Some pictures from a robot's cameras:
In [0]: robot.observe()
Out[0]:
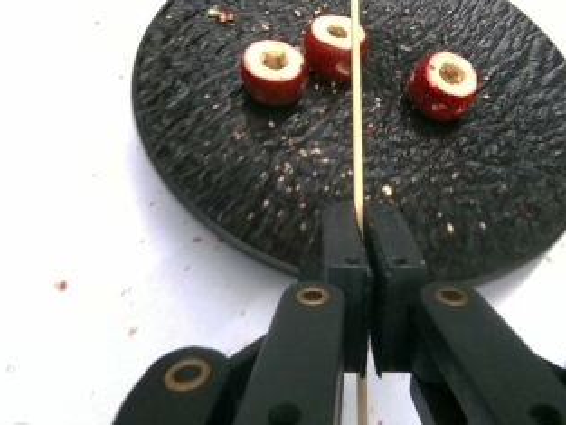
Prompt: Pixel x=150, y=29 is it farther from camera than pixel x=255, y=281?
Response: Yes

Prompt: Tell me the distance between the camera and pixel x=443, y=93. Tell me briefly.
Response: About 16.6 cm from the camera.

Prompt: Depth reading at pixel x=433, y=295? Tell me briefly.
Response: 6.9 cm, roughly.

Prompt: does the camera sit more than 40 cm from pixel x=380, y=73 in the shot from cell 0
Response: No

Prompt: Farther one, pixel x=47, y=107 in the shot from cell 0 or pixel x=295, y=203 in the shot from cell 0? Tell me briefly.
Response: Probably pixel x=47, y=107 in the shot from cell 0.

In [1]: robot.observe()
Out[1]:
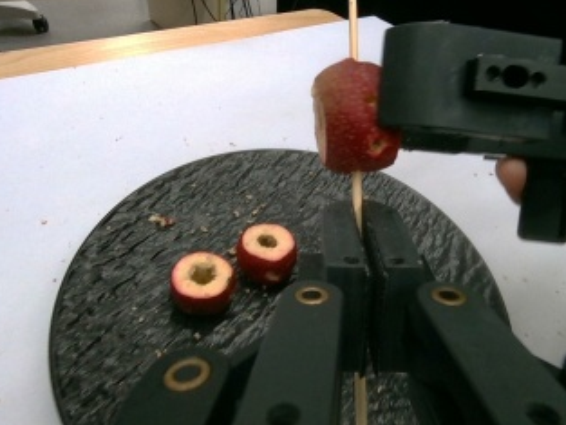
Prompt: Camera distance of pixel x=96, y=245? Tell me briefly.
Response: 19.4 cm.

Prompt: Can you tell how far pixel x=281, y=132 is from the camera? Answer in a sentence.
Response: The camera is 31.7 cm from pixel x=281, y=132.

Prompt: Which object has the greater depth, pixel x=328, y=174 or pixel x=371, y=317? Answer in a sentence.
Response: Pixel x=328, y=174 is deeper.

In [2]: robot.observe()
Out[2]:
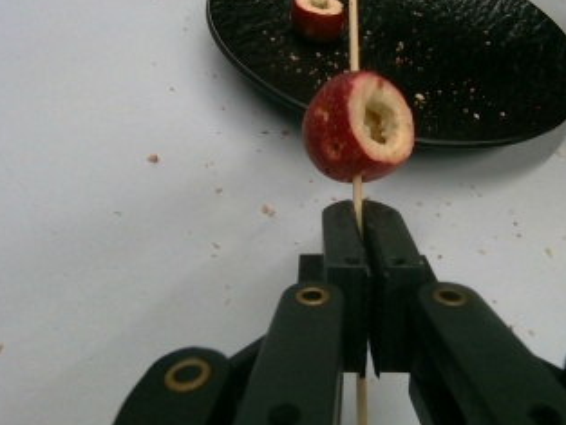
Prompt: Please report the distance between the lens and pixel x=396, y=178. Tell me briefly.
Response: Approximately 17.1 cm.

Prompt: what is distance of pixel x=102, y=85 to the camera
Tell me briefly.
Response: Around 19.5 cm.

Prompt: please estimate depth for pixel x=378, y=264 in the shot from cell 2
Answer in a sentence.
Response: The depth is 7.7 cm.

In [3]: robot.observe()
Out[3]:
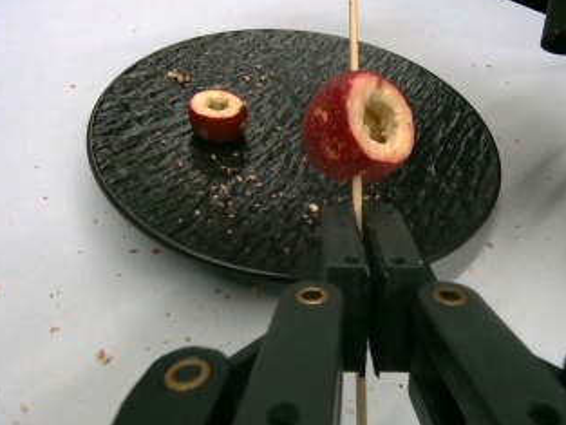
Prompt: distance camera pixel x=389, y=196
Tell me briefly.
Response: 18.7 cm or so.

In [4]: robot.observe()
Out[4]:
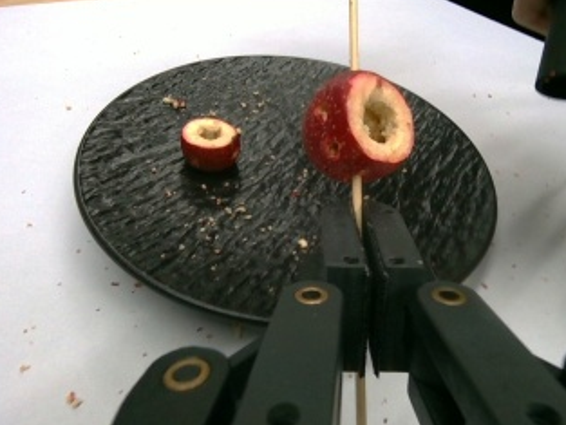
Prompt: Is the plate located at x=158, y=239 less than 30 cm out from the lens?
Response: Yes

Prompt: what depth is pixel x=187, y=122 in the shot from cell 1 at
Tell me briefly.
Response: 31.3 cm or so.

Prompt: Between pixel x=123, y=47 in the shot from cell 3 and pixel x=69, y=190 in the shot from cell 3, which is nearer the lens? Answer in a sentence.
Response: The nearer one is pixel x=69, y=190 in the shot from cell 3.

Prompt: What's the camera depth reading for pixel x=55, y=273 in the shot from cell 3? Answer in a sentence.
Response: Pixel x=55, y=273 in the shot from cell 3 sits about 16.2 cm away.

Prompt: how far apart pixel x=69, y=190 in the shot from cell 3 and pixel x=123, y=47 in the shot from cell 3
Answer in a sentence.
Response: They're about 14.5 cm apart.

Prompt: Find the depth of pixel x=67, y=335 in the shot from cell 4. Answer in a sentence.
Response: It's about 15.0 cm away.

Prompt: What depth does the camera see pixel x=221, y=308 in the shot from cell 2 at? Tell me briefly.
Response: Maybe 13.1 cm.

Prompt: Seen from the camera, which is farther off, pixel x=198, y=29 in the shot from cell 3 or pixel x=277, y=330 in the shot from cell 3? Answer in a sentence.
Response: I think pixel x=198, y=29 in the shot from cell 3.

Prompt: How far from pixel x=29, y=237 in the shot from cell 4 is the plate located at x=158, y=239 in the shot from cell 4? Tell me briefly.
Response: Looks like 6.3 cm.

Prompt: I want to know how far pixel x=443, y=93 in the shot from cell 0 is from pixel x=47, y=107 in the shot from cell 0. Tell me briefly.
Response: Looks like 17.9 cm.

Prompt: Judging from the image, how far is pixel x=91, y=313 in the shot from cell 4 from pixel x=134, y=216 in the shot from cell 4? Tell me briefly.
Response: approx 4.1 cm

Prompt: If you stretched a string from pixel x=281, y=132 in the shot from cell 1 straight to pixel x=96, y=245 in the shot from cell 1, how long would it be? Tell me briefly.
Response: approx 17.1 cm

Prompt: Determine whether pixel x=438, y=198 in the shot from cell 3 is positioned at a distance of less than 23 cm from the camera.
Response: Yes

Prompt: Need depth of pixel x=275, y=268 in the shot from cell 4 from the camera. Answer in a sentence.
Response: The camera is 16.1 cm from pixel x=275, y=268 in the shot from cell 4.

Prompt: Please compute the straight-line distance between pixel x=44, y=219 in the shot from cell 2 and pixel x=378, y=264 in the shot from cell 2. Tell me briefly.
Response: Just about 12.6 cm.

